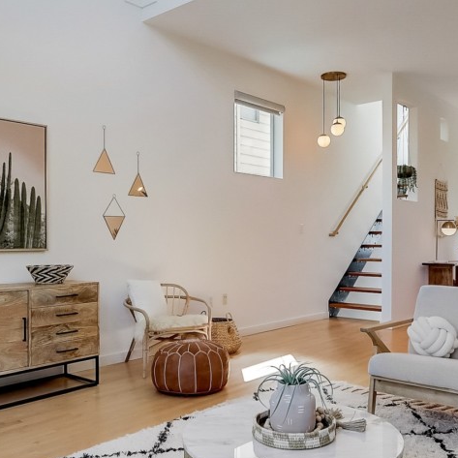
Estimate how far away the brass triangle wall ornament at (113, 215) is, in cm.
496.1
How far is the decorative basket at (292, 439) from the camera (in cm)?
208.4
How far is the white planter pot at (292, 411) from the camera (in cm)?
210.4
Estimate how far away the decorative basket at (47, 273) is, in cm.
419.1
